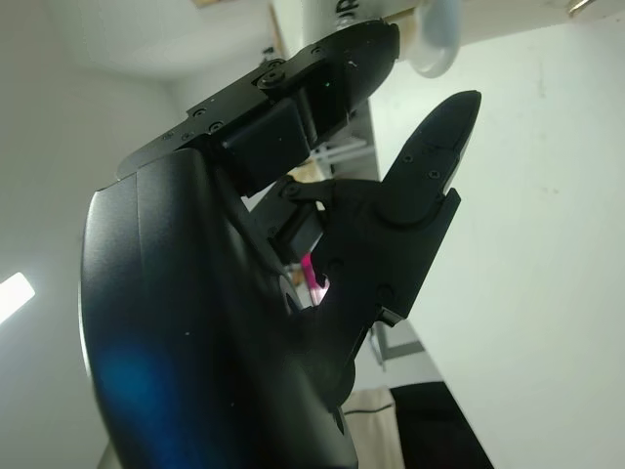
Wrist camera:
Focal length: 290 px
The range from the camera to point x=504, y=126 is 10 inches.
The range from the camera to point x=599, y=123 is 7 inches.
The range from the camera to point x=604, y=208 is 7 inches.
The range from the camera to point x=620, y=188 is 7 inches.
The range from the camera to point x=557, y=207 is 8 inches.
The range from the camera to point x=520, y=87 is 9 inches.
